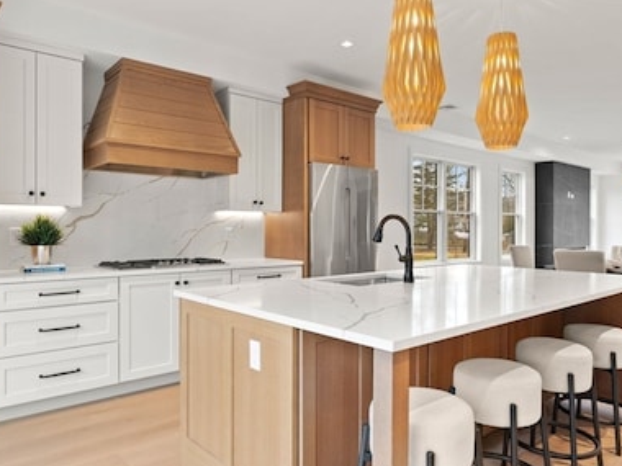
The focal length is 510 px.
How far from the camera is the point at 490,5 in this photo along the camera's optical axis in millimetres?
3235

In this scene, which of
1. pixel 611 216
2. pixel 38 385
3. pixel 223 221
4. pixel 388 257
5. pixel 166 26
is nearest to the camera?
pixel 38 385

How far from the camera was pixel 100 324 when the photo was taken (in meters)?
3.37

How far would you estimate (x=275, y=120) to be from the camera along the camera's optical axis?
463 centimetres

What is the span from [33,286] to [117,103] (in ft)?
4.45

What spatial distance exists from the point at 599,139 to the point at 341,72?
533 centimetres

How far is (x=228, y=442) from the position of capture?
2.06 meters

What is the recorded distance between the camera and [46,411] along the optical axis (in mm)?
3268

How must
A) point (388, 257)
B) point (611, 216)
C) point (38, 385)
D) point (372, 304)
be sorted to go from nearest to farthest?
point (372, 304)
point (38, 385)
point (388, 257)
point (611, 216)

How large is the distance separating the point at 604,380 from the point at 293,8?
307cm

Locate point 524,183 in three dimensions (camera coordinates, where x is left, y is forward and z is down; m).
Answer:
(-3.67, 8.64, -0.85)

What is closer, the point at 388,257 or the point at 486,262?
the point at 388,257

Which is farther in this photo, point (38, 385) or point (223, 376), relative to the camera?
point (38, 385)

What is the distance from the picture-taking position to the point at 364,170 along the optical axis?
4947 mm

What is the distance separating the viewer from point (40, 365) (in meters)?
3.13

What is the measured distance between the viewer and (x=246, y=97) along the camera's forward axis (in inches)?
174

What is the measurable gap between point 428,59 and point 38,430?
9.57 feet

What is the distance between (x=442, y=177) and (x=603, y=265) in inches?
111

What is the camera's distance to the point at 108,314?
3.40 m

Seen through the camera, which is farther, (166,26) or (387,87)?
(166,26)

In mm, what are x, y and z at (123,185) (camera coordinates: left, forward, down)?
(1496, 4078, -382)

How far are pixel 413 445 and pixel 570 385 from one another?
1053 mm

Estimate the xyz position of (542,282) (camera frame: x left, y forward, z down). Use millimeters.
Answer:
(-1263, 2752, 266)
